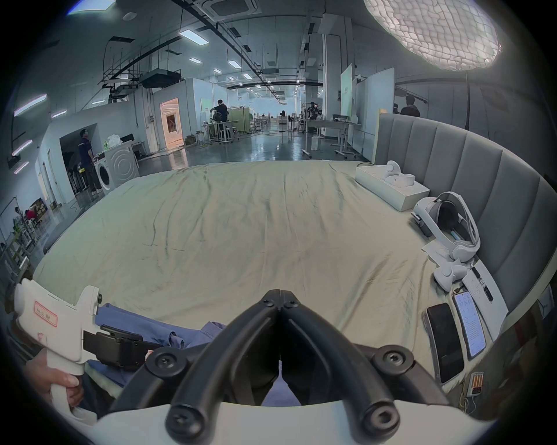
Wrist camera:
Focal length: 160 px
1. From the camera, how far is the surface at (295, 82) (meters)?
5.079 m.
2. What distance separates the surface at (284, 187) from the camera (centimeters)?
62.4 cm.
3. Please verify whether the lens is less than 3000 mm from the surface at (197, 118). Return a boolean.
False
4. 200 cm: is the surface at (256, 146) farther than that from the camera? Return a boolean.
True
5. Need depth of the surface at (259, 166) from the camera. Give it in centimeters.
86.9 cm.
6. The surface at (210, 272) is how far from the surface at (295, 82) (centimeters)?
751.9 cm.
